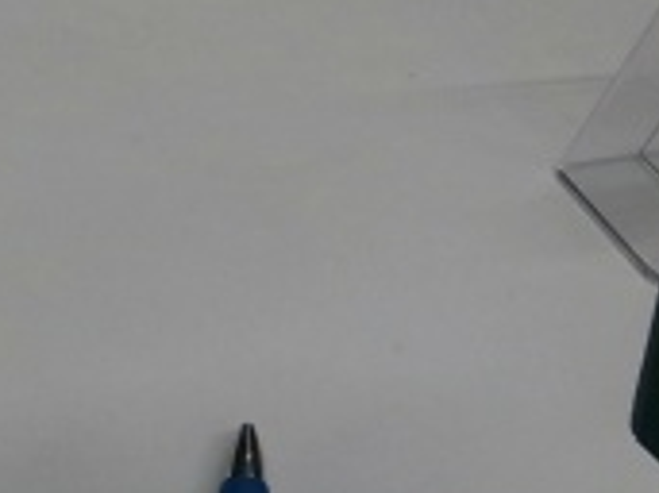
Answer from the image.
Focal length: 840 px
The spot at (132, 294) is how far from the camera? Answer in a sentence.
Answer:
That's 22.3 cm.
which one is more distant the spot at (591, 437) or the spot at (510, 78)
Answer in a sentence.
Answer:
The spot at (510, 78) is deeper.
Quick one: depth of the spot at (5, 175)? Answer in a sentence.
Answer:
The spot at (5, 175) sits about 23.9 cm away.
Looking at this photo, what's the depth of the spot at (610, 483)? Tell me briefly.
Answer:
About 22.8 cm from the camera.
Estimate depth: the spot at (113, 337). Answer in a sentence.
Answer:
It's 21.1 cm away.
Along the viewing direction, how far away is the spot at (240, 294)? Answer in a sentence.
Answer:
I'd say 23.5 cm.
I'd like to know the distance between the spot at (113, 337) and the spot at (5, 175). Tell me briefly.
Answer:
Somewhere around 6.7 cm.
